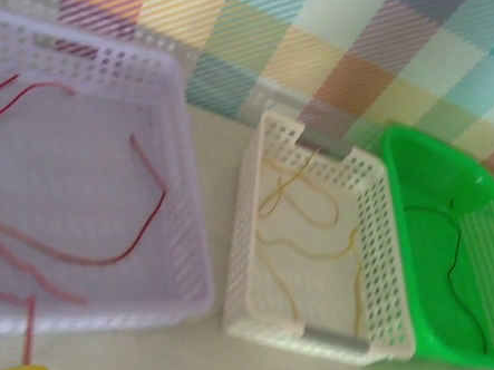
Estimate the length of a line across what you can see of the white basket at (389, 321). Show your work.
Physical span: about 21.3 cm
Opposite edges: (234, 228), (398, 248)
Apparent span = sqrt((398 - 234)^2 + (248 - 228)^2) = 165 px
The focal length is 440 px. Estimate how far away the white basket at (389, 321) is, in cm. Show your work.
Distance from the camera = focal length * physical span / apparent span = 440 * 21.3 / 165 = 56.8 cm
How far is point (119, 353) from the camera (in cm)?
41.3
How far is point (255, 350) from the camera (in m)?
0.483
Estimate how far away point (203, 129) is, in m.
0.621
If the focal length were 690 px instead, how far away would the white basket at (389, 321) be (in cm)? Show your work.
Distance from the camera = focal length * physical span / apparent span = 690 * 21.3 / 165 = 89.1 cm
